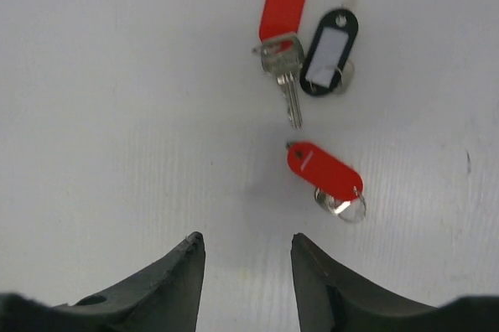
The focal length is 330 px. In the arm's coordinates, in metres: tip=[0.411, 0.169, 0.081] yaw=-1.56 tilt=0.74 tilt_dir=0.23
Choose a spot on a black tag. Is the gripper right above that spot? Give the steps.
Black tag: pixel (332, 43)
Going straight down, the gripper lands at: (267, 213)
Offset right in the image ≈ 0.036 m
Offset up in the image ≈ 0.099 m
Image right, in the arm's axes = (cos(yaw), sin(yaw)) = (cos(-1.56), sin(-1.56)) = (0.011, -1.000)
Image up, in the arm's axes = (-sin(yaw), cos(yaw)) = (1.000, 0.011)
Move = offset right · image right + offset up · image up = 0.036 · (0.011, -1.000) + 0.099 · (1.000, 0.011) = (0.099, -0.035) m
New position = tip + move = (0.411, 0.169) + (0.099, -0.035) = (0.510, 0.134) m
Length of the move = √(0.099² + (-0.035)²) = 0.105 m
Lined up (within 0.02 m)? 0.105 ≥ 0.02, so no
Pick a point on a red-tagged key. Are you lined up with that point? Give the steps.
Red-tagged key: pixel (309, 160)
Going straight down, the gripper lands at: (267, 213)
Offset right in the image ≈ 0.025 m
Offset up in the image ≈ 0.034 m
Image right, in the arm's axes = (cos(yaw), sin(yaw)) = (cos(-1.56), sin(-1.56)) = (0.011, -1.000)
Image up, in the arm's axes = (-sin(yaw), cos(yaw)) = (1.000, 0.011)
Move = offset right · image right + offset up · image up = 0.025 · (0.011, -1.000) + 0.034 · (1.000, 0.011) = (0.034, -0.025) m
New position = tip + move = (0.411, 0.169) + (0.034, -0.025) = (0.445, 0.144) m
Length of the move = √(0.034² + (-0.025)²) = 0.042 m
Lined up (within 0.02 m)? 0.042 ≥ 0.02, so no
